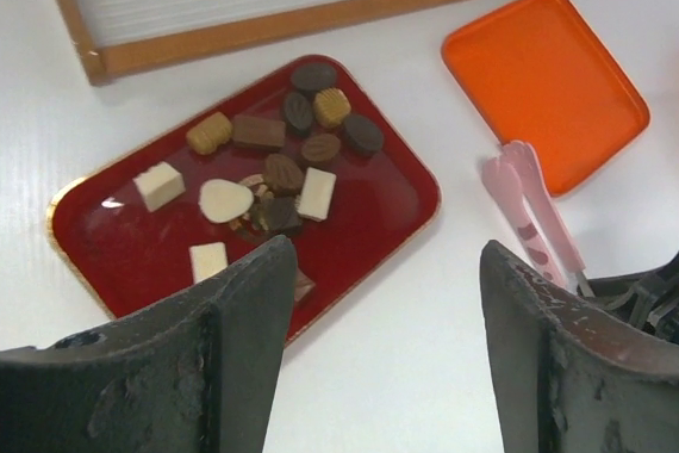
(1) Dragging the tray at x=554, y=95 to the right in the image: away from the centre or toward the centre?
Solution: away from the centre
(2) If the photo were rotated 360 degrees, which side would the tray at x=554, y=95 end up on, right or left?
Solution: right
